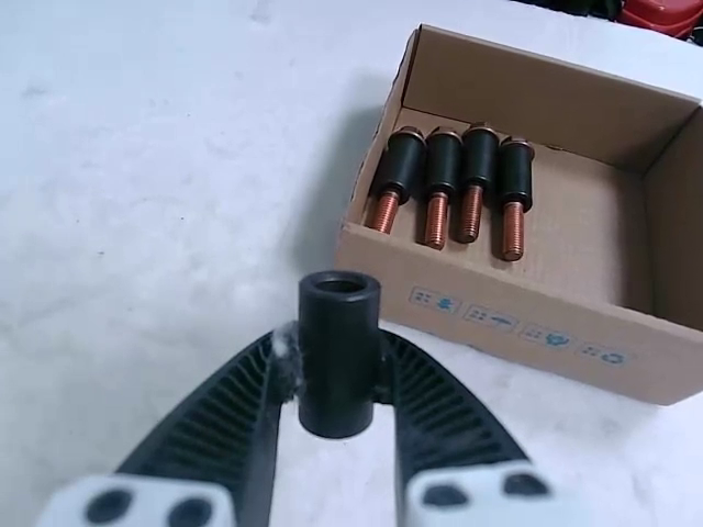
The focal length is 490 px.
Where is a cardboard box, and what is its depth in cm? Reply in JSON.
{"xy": [615, 346], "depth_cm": 17.4}
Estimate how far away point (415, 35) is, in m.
0.243
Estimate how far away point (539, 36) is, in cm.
33.1
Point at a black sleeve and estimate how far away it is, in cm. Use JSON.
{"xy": [337, 351], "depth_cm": 11.6}
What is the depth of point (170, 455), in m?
0.087
